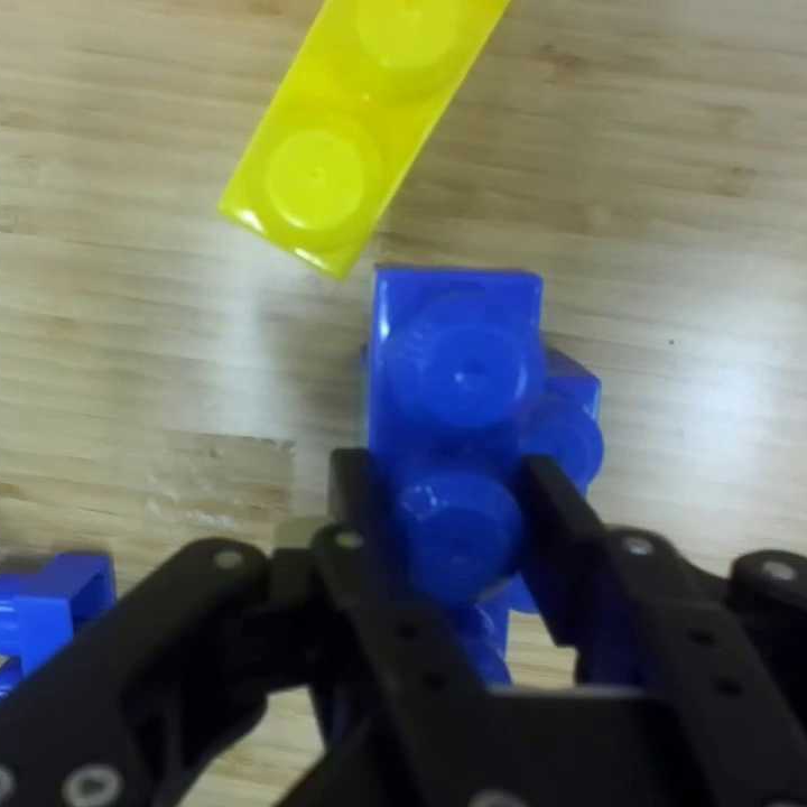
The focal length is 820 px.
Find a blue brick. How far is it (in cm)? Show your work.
Position in the image: (478, 399)
Edge pixels: (484, 271), (484, 595)
Size in pixels = 595 − 271 = 324 px
Real size ≈ 6.2 cm
Depth = focal length × real size ÷ size in pixels = 820 × 6.2 ÷ 324 = 15.7 cm
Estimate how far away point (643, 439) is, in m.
0.26
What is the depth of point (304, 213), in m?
0.15
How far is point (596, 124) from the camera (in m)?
0.24
